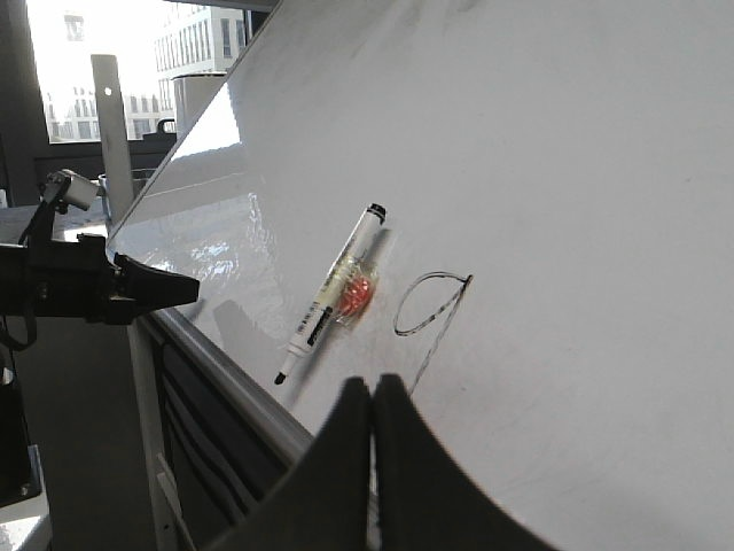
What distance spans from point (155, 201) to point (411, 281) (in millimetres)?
629

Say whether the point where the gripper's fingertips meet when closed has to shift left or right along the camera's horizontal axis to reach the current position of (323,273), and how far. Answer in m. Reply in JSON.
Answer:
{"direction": "left", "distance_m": 0.038}

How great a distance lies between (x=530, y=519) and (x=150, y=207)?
30.51 inches

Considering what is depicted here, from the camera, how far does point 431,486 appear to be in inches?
2.86

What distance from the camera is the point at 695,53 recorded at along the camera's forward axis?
11.60 inches

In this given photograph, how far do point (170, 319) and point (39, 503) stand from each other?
196 mm

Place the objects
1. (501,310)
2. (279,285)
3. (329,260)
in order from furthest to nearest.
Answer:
(279,285) > (329,260) > (501,310)

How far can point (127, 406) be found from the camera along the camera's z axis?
1056 mm

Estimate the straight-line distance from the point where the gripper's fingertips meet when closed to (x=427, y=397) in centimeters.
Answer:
19.1

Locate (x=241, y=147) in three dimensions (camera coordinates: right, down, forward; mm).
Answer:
(-167, -148, 720)

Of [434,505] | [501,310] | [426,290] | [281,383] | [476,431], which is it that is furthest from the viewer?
[281,383]

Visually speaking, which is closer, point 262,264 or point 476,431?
point 476,431

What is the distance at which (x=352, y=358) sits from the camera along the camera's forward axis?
0.359 metres

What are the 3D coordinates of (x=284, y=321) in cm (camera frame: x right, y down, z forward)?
(-6.7, 4.5, 43.5)

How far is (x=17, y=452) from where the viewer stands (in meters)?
0.456

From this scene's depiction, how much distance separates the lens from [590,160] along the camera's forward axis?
1.012 ft

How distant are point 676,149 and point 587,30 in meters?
0.129

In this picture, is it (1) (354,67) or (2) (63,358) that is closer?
(1) (354,67)

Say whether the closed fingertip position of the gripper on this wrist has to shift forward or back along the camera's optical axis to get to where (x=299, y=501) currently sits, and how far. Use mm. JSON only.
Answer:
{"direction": "back", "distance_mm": 47}

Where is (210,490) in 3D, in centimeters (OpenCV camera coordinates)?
(-18.7, 26.3, 65.5)

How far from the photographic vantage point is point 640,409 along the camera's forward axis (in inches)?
8.89

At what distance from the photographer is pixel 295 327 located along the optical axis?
42.2 cm

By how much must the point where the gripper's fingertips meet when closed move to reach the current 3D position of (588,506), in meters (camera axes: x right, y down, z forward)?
(0.084, 0.063, 0.103)

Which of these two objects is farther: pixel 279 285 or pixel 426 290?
pixel 279 285

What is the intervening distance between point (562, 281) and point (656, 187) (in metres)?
0.062

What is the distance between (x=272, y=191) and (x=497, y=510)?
21.40 inches

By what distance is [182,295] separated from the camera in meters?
0.506
